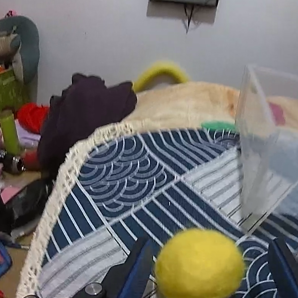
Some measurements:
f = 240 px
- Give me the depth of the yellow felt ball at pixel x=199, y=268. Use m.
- 0.095 metres
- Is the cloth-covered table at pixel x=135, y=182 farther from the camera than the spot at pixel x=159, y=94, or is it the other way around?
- the spot at pixel x=159, y=94
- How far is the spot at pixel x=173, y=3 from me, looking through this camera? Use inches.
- 48.7 inches
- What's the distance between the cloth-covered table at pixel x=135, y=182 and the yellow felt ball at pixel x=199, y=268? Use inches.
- 4.3 inches
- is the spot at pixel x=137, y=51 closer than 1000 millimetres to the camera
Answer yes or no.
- no
